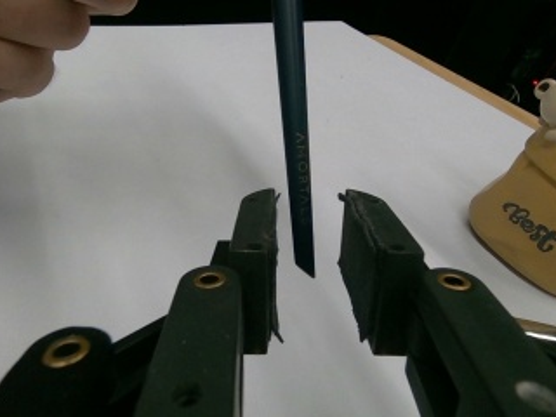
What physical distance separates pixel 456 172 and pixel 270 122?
0.499 ft

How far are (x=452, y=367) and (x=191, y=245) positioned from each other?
0.517 ft

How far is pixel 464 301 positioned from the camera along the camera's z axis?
0.065m

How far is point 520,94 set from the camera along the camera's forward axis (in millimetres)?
1711

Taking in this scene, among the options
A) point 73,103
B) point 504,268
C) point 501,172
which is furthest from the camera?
point 501,172

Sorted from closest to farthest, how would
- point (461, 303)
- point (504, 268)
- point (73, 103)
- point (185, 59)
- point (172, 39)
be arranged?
point (461, 303)
point (504, 268)
point (73, 103)
point (185, 59)
point (172, 39)

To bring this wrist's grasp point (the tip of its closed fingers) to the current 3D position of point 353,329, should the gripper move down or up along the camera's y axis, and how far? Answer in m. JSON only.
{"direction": "down", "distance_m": 0.050}

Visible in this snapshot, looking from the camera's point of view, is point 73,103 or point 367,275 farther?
point 73,103

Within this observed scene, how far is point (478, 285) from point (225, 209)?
0.168 metres

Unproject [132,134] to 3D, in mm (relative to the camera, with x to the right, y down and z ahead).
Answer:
(-101, -51, 262)

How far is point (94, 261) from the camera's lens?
0.180 meters

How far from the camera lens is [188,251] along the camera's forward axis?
194 millimetres

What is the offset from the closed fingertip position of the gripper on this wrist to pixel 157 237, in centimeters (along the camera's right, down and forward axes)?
(-7.2, 0.8, 8.6)

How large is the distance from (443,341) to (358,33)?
0.545 m

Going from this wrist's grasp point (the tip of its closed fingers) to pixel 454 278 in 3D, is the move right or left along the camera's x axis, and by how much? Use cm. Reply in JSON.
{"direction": "right", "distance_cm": 2.5}

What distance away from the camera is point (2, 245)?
17.8cm

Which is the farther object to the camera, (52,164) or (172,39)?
(172,39)

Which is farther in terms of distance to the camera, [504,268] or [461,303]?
[504,268]

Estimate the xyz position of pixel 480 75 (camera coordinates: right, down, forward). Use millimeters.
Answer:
(754, -495, 1398)

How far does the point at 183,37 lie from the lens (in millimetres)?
411

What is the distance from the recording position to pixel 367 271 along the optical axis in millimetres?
81

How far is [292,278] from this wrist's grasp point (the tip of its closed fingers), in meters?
0.084

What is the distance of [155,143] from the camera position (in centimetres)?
25.9

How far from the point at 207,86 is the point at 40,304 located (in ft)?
0.767

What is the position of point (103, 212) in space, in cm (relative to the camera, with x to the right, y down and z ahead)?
(-9.5, 0.2, 20.4)

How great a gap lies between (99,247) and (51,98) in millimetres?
159

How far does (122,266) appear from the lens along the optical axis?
181mm
